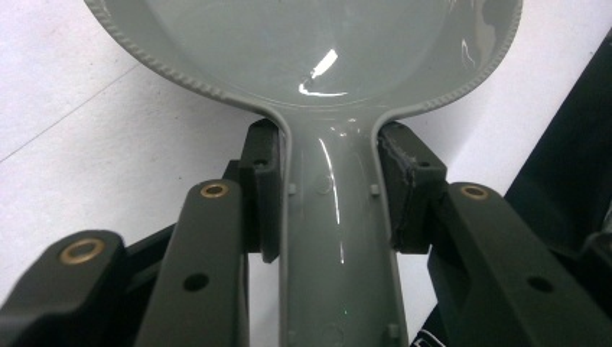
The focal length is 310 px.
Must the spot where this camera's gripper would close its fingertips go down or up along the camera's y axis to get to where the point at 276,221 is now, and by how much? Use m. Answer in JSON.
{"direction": "down", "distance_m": 0.018}

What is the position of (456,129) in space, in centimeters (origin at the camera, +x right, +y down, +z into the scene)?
(8.5, -2.5, 17.7)

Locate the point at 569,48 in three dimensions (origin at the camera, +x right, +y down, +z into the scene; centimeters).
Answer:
(17.5, -8.3, 20.6)

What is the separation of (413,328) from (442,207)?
0.295ft

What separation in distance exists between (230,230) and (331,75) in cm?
9.1

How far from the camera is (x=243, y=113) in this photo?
0.551 feet

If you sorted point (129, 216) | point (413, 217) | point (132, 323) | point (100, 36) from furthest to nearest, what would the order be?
point (100, 36)
point (129, 216)
point (413, 217)
point (132, 323)

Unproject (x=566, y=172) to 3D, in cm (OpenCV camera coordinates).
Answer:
(15.7, -0.1, 18.7)

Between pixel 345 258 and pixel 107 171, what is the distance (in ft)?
0.42

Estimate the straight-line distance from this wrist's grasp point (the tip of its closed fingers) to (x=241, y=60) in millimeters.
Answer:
57

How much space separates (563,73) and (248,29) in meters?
0.20

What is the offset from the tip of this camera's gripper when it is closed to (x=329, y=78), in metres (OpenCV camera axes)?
(0.005, -0.036, 0.026)

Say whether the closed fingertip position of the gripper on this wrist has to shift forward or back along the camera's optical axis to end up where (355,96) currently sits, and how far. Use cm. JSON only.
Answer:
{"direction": "forward", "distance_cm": 2.2}

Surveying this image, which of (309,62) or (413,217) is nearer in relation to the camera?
(413,217)

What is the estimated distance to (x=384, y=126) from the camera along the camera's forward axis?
0.339 feet

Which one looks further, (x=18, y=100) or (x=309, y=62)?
(x=18, y=100)

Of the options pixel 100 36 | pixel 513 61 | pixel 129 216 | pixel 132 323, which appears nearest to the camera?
pixel 132 323

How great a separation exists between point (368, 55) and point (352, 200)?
0.08 metres

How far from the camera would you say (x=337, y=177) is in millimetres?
95

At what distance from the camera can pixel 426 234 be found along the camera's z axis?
0.09 meters

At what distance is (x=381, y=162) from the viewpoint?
0.10 meters

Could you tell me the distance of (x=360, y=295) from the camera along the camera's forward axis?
0.08 meters

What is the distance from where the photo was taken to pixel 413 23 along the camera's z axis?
14.4cm

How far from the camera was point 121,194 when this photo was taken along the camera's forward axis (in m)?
0.15

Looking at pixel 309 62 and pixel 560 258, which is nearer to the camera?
pixel 560 258

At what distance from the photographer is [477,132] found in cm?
17.8
